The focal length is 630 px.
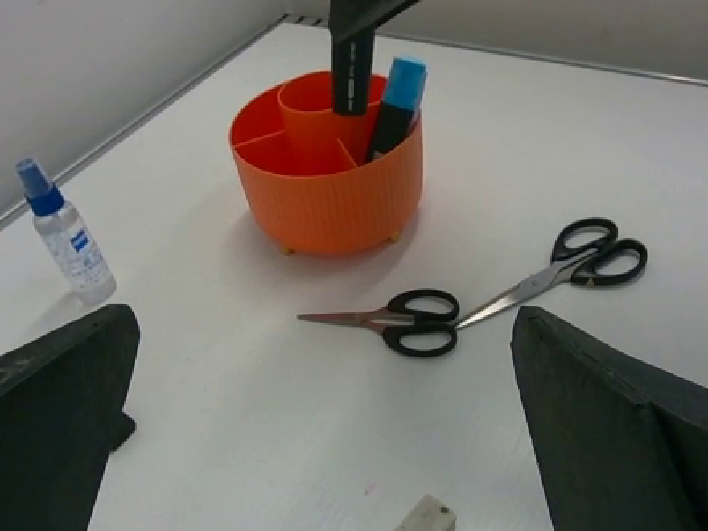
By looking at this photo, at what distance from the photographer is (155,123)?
2.265 feet

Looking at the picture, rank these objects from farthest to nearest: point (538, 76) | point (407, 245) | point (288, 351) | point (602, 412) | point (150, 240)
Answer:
point (538, 76) > point (150, 240) > point (407, 245) > point (288, 351) > point (602, 412)

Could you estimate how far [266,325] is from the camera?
0.463 m

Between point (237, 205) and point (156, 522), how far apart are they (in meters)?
0.288

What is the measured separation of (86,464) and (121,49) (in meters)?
0.689

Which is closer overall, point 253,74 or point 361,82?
point 361,82

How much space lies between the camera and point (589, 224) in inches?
19.31

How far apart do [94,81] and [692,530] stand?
0.742 m

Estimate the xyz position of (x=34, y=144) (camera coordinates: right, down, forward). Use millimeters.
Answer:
(-338, -129, 654)

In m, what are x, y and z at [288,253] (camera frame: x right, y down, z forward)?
(-0.053, -0.010, 0.512)

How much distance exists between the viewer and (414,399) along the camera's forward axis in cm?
40.3

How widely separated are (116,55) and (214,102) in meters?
0.127

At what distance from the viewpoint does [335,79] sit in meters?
0.390

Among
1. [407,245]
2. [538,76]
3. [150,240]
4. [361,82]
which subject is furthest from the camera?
[538,76]

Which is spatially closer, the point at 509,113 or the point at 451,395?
the point at 451,395

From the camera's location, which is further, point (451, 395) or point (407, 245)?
point (407, 245)

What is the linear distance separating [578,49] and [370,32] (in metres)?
0.475

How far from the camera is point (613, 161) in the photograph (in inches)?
21.66

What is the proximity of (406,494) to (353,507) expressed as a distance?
0.031 m

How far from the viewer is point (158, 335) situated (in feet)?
1.531

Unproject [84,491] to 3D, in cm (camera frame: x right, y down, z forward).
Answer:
(-5.3, 4.4, 12.3)

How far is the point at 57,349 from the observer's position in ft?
0.369

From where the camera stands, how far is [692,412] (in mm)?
82
